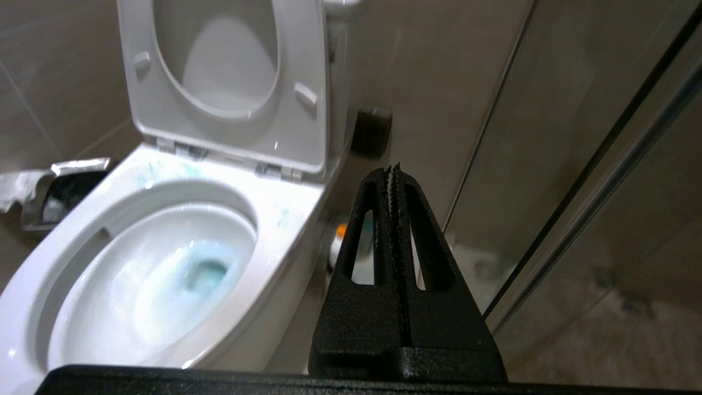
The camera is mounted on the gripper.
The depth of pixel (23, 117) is 30 inches.
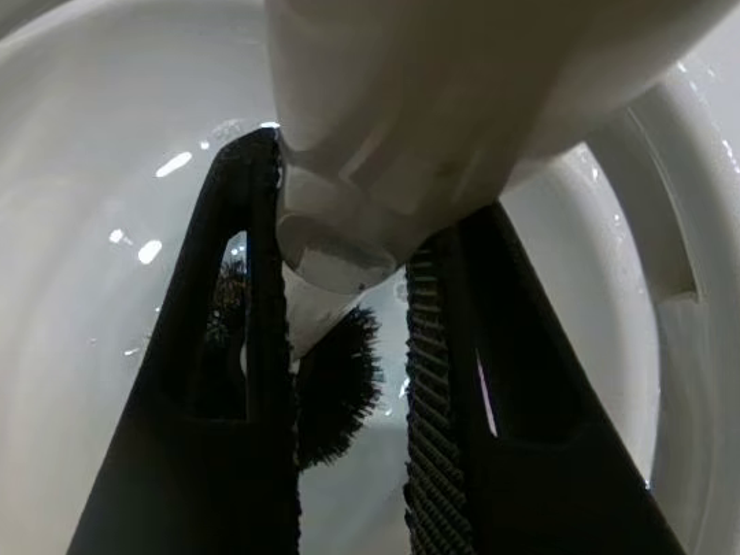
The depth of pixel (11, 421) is 14 inches.
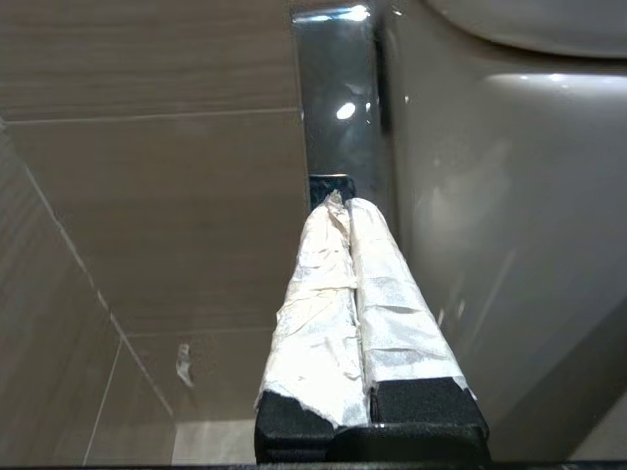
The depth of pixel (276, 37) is 14 inches.
